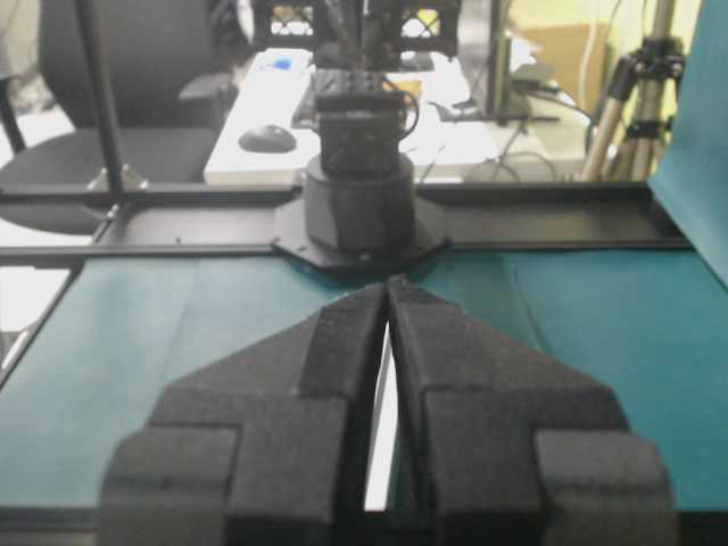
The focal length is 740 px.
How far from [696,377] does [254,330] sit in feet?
1.232

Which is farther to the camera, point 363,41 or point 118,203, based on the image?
point 118,203

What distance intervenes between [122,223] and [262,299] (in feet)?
0.791

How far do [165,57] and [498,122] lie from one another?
3.061 feet

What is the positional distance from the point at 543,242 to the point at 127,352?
44.2cm

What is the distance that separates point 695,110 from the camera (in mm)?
771

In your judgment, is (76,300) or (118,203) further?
(118,203)

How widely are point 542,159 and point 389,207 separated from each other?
0.461 meters

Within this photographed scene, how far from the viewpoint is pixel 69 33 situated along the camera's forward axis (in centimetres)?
174.4

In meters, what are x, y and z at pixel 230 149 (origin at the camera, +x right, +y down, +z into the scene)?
(-0.192, -0.199, 1.099)

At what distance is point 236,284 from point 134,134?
1039mm

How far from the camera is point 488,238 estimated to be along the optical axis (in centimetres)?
81.2

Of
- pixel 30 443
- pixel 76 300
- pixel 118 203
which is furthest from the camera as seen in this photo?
pixel 118 203

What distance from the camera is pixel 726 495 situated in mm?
495

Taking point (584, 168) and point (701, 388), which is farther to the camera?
point (584, 168)

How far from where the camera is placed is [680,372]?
611 millimetres

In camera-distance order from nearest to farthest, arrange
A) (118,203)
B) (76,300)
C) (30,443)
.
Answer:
1. (30,443)
2. (76,300)
3. (118,203)

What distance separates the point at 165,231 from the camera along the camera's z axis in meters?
0.826

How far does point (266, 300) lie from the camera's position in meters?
0.700

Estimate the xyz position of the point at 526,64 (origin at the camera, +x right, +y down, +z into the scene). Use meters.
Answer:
(0.322, -0.424, 1.430)

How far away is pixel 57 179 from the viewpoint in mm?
1471

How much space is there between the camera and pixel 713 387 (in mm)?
595

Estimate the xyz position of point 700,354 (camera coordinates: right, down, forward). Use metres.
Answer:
(0.292, 0.061, 0.634)
